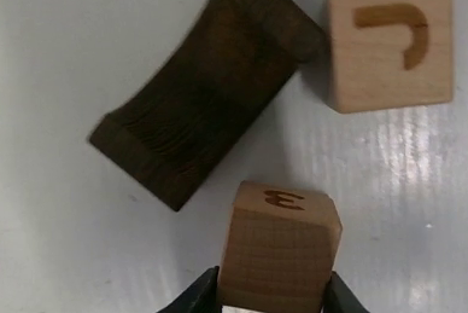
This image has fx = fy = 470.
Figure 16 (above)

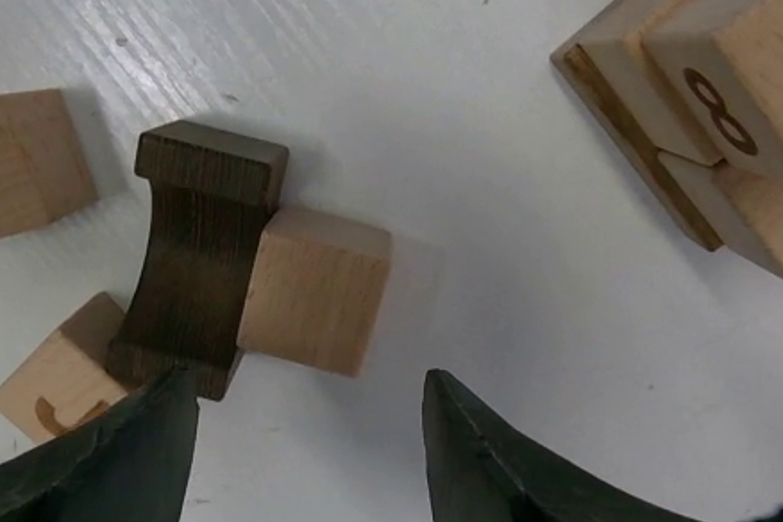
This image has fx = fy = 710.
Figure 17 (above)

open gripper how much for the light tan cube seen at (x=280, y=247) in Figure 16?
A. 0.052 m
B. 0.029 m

B

